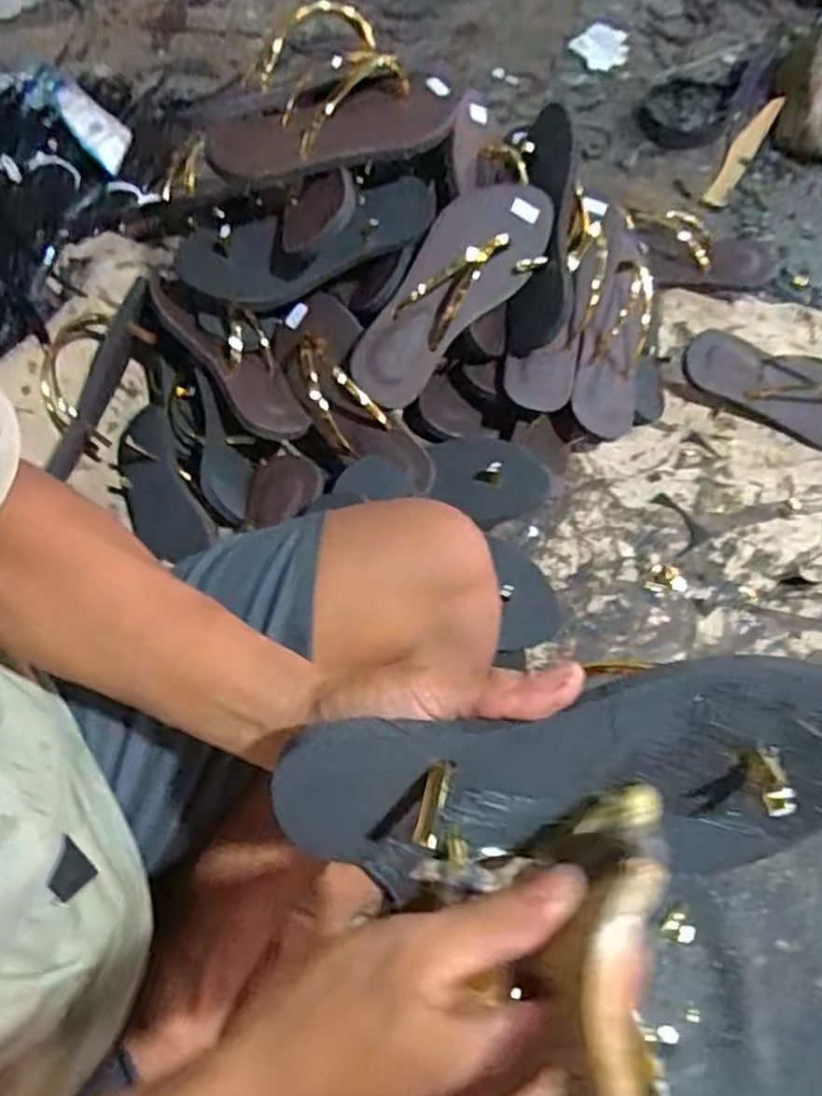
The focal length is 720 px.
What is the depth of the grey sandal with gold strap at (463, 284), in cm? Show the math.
Opposite edges: (538, 189), (356, 386)
Real span: about 24.8 cm
Apparent span = sqrt((538 - 356)^2 + (386 - 189)^2) = 268 px
Depth = focal length * real span / apparent span = 720 * 24.8 / 268 = 66.6 cm
